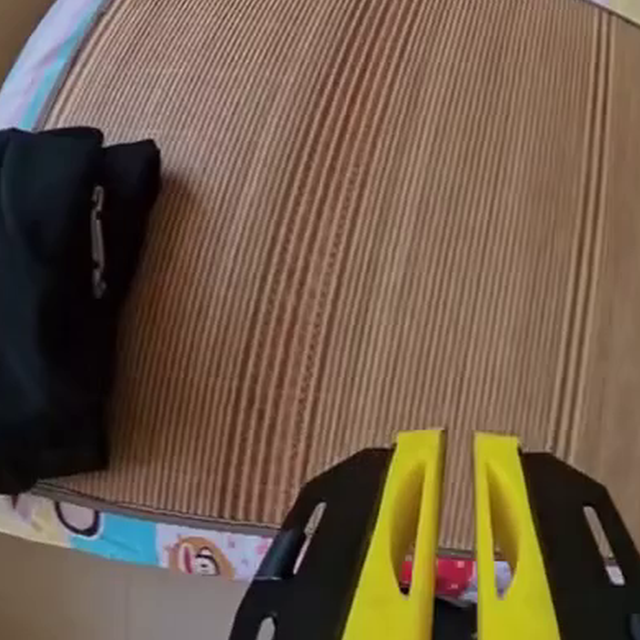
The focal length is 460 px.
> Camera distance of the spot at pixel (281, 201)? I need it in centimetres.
52.5
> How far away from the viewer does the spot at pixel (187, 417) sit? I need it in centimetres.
48.1
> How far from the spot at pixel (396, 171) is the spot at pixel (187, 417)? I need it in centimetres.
35.4
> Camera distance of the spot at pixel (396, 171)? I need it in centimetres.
53.6
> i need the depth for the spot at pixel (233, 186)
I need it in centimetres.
53.1
